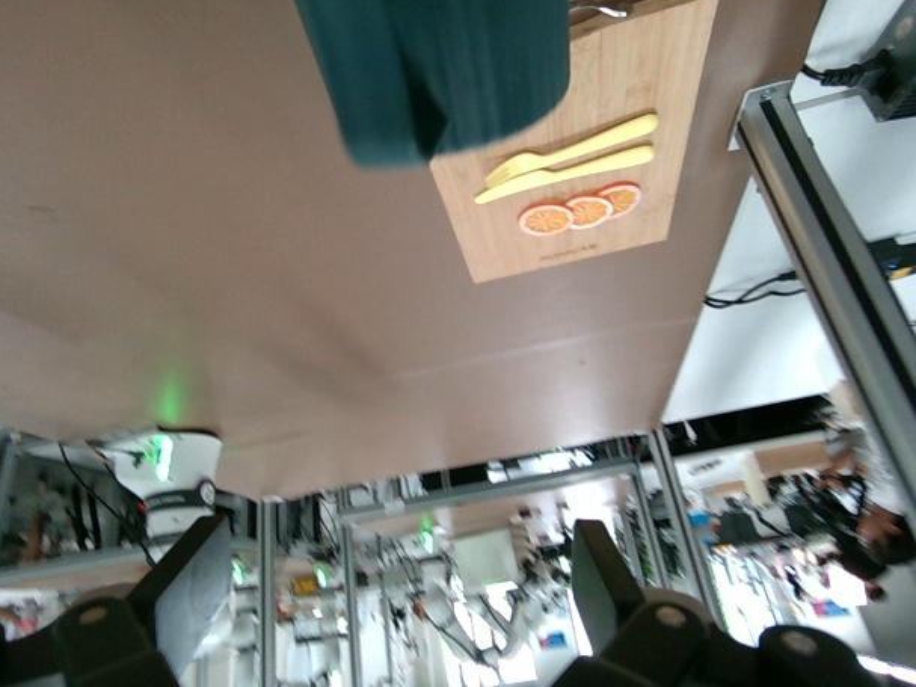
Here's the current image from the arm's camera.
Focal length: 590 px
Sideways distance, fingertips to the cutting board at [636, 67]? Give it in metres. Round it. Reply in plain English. The arm's lateral step to align the jaws with the cutting board at [636, 67] is 0.17 m to the right.
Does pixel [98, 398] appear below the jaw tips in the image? No.
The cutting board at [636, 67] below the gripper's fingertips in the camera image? No.
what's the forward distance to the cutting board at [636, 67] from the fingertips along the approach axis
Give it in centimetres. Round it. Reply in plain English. Ignoring sideways offset, the cutting board at [636, 67] is ahead of the fingertips along the gripper's pointing direction by 32 cm.
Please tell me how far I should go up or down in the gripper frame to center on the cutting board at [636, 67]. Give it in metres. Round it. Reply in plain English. The up/down offset of the cutting board at [636, 67] from the tool axis, in gripper coordinates, is 0.25 m up.
